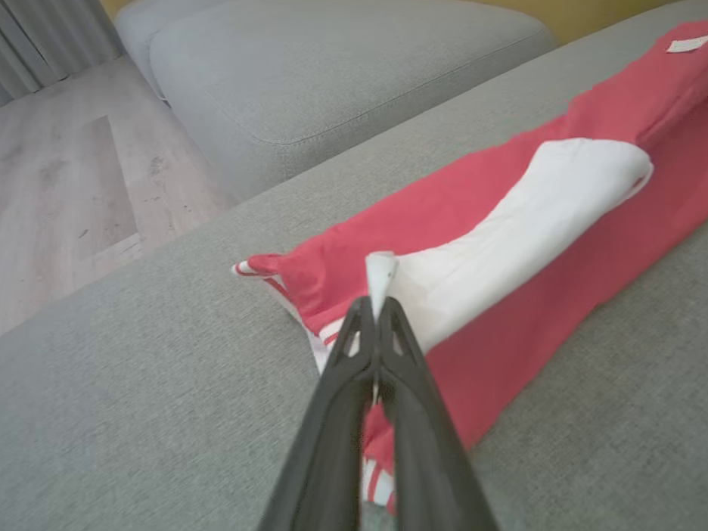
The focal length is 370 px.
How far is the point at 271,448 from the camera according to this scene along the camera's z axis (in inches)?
6.38

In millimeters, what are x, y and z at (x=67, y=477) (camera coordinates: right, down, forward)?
(-143, 106, 180)

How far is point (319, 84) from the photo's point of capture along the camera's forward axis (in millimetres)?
526

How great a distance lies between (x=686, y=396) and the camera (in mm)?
136

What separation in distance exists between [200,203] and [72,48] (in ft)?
8.608

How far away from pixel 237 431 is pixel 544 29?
743 millimetres

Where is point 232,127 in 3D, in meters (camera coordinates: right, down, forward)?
(-0.179, -0.205, 0.563)

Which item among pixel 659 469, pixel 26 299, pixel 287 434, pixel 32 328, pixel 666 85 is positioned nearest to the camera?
pixel 659 469

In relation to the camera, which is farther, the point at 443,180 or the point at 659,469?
the point at 443,180

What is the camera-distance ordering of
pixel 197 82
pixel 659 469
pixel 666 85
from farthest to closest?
pixel 197 82
pixel 666 85
pixel 659 469

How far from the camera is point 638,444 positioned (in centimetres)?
13.0

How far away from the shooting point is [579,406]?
14.3 cm

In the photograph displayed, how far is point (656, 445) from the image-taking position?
128mm

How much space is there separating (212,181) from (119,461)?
1.068m

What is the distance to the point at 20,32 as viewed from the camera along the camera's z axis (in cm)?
248.7

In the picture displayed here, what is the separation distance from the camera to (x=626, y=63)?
0.337 metres

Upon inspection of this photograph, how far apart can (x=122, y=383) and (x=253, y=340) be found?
0.081 m

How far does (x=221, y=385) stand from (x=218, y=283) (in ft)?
0.265

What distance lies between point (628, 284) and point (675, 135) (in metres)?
0.123

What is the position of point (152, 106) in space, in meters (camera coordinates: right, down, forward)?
(-0.941, -0.744, 1.779)

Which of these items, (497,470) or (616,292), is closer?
(497,470)

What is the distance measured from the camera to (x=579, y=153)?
0.486 ft

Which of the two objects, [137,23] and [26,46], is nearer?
[137,23]
